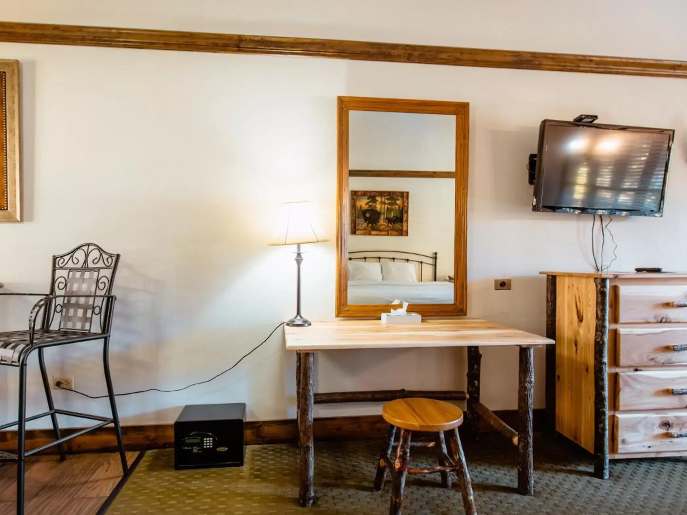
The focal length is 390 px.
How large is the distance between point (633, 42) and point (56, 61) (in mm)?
3616

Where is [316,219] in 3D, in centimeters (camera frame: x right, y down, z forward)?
(-16, -21, 223)

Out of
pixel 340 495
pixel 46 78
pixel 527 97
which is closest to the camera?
pixel 340 495

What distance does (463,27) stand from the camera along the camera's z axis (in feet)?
8.35

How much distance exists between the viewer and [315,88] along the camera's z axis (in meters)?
2.39

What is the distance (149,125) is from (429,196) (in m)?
1.71

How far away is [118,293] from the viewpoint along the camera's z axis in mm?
2222

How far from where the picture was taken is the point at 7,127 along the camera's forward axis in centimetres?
210

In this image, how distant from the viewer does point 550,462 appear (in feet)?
7.20

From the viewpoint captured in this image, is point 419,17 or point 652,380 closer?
point 652,380

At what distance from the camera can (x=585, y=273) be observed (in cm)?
219

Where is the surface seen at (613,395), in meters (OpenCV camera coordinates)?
(1.37, 0.71, 2.08)

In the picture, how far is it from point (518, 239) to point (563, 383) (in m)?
0.90

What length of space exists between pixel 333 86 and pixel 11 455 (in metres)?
2.40

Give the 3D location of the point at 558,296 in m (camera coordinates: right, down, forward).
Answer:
(1.26, 0.23, 2.41)

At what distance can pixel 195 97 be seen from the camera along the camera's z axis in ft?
7.48

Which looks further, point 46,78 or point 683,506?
point 46,78

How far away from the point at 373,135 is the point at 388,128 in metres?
0.10

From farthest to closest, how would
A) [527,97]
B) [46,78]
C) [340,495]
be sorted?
[527,97] → [46,78] → [340,495]

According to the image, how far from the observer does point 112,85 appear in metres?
2.21

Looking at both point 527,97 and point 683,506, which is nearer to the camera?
point 683,506

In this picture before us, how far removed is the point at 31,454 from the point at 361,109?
242 centimetres

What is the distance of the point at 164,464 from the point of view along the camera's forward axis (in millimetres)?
2061
